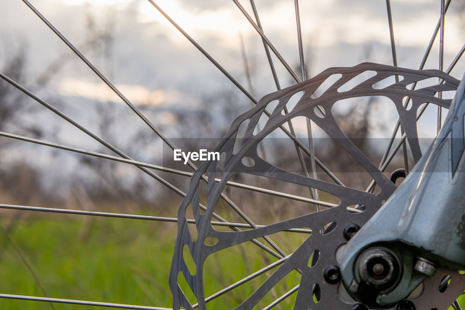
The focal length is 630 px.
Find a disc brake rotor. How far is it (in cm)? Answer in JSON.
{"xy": [311, 221], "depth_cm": 24.5}
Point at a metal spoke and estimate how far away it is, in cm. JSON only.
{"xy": [244, 280], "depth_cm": 26.7}
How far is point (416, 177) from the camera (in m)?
0.231
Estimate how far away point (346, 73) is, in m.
0.252
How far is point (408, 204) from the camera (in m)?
0.228
